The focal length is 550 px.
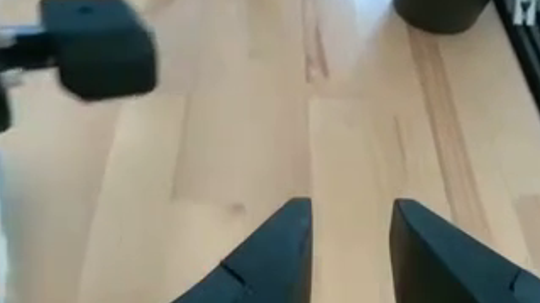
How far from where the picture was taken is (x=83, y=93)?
8.65 inches

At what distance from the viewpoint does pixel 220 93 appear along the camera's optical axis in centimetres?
42.9

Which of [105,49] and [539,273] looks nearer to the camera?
[105,49]

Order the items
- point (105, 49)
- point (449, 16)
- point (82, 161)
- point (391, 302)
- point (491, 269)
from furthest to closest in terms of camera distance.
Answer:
point (449, 16), point (82, 161), point (391, 302), point (105, 49), point (491, 269)

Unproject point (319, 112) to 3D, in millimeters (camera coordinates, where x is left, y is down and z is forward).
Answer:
(-38, -30, 420)

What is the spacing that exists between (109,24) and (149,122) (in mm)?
190

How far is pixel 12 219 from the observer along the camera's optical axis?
35.7 centimetres

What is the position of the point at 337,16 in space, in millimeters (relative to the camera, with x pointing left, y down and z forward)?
(-62, -123, 492)

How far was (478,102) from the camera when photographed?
435 millimetres

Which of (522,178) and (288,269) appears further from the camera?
(522,178)

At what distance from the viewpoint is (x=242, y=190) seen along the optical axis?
0.376 m

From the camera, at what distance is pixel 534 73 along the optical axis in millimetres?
456

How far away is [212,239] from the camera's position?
35.3cm

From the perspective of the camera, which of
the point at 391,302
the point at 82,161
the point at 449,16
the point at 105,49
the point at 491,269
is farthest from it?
the point at 449,16

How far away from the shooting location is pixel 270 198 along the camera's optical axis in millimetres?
373

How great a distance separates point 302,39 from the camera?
0.471 meters

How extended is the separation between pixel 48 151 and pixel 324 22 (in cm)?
25.2

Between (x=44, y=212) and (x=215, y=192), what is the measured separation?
10.9 centimetres

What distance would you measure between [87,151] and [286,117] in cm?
14.5

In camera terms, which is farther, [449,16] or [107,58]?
[449,16]

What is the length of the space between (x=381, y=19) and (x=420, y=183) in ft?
0.595

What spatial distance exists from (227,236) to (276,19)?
220 mm

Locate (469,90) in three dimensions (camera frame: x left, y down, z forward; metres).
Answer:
(-0.165, -0.051, 0.442)
